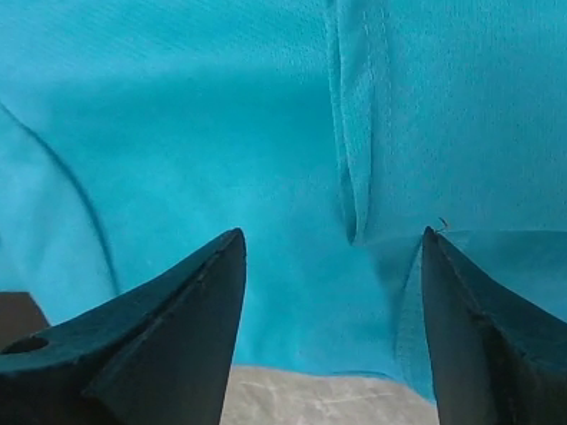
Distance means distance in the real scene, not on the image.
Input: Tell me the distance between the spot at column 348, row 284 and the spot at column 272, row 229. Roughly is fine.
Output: roughly 3 centimeters
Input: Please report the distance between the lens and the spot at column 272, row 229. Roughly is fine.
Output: roughly 21 centimeters
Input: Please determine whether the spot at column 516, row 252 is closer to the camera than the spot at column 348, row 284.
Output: yep
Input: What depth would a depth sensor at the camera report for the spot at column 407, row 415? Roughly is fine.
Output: roughly 24 centimeters
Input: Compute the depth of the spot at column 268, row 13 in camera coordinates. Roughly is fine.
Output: roughly 16 centimeters
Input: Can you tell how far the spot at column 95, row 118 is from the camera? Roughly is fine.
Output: roughly 20 centimeters
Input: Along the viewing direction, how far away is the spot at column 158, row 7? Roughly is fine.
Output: roughly 17 centimeters
